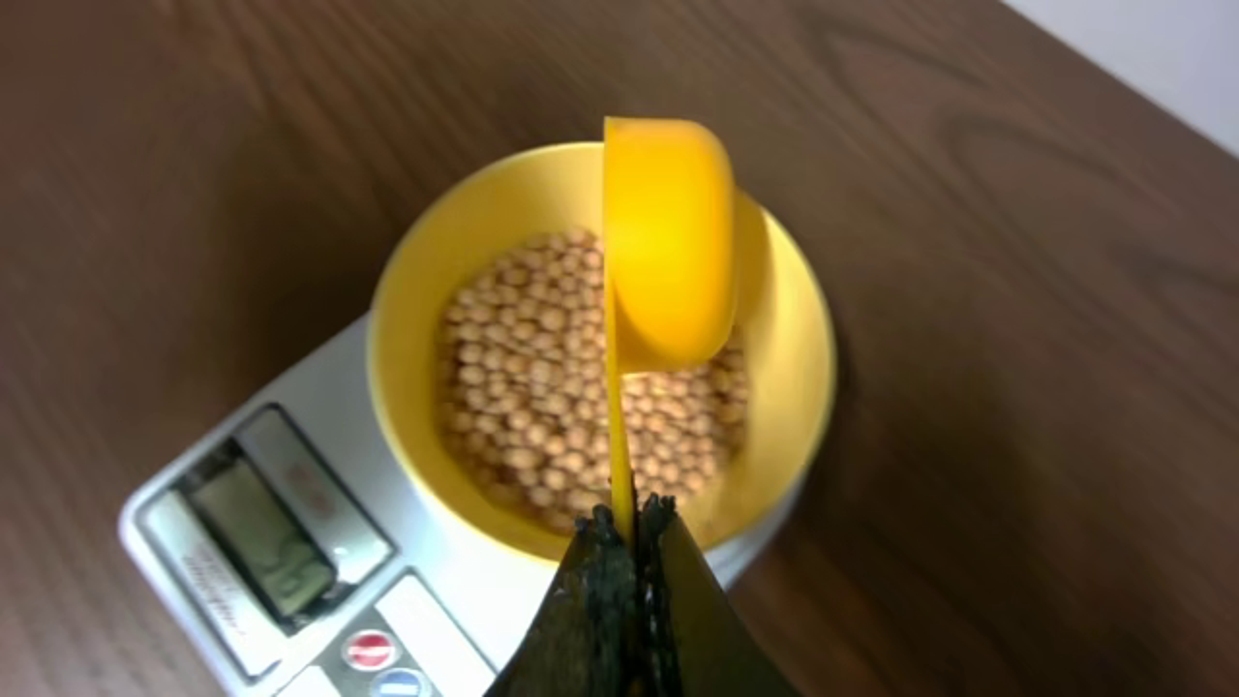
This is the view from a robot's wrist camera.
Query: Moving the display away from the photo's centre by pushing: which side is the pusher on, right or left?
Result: Right
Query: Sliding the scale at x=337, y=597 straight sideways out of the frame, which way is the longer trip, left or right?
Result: Right
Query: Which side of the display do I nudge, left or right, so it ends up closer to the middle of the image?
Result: Left
